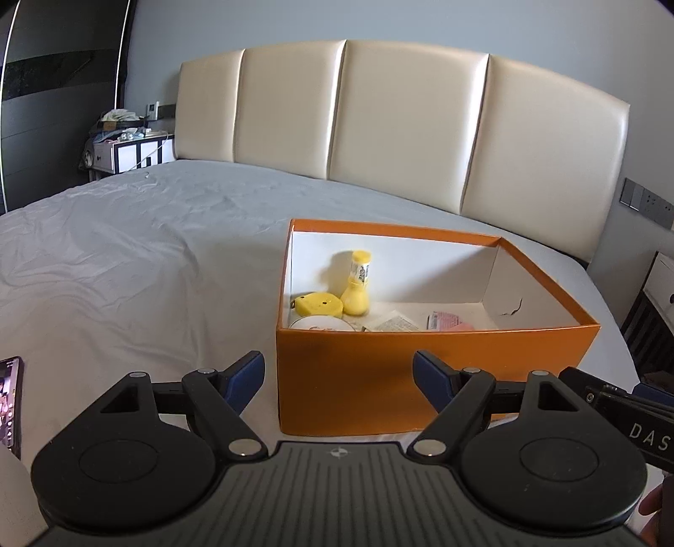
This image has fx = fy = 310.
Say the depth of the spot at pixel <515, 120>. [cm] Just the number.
70.0
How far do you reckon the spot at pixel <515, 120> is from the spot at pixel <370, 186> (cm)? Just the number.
51.8
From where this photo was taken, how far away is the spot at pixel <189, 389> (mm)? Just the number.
83
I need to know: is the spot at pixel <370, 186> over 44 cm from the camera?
Yes
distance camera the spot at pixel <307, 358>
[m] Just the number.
0.199
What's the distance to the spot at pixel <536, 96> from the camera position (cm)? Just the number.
63.7
